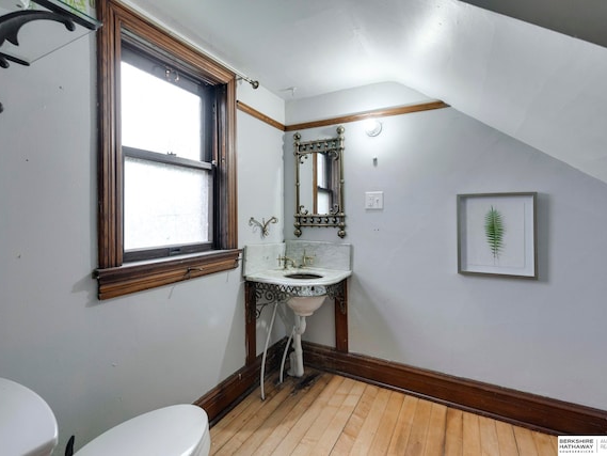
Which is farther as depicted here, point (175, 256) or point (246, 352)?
point (246, 352)

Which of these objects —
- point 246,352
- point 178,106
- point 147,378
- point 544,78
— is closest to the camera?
point 544,78

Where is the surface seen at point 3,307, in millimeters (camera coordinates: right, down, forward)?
(-985, 259, 925)

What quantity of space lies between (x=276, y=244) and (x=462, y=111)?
1567 mm

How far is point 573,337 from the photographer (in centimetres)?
169

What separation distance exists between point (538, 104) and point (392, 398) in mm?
1859

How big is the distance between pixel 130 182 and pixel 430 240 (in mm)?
1831

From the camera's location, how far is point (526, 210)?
5.79ft

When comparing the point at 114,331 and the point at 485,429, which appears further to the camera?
the point at 485,429

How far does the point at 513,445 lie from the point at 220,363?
1681 mm

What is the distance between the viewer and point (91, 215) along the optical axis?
1160 millimetres

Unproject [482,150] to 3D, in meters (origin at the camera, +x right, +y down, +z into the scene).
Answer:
(1.11, -0.48, 1.86)

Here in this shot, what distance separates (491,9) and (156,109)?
1.49 meters

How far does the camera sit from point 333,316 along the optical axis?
2.35 metres

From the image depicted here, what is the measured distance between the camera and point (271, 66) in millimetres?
1911

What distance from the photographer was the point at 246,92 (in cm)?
206

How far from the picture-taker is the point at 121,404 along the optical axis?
1269 mm

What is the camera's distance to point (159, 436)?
0.99 m

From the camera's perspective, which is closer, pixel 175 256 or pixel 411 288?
pixel 175 256

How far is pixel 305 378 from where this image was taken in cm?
222

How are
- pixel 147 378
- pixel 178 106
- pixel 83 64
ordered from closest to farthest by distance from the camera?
pixel 83 64
pixel 147 378
pixel 178 106

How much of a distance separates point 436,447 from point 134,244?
6.20 ft

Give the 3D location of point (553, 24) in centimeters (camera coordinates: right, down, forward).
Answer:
(56, -46, 68)
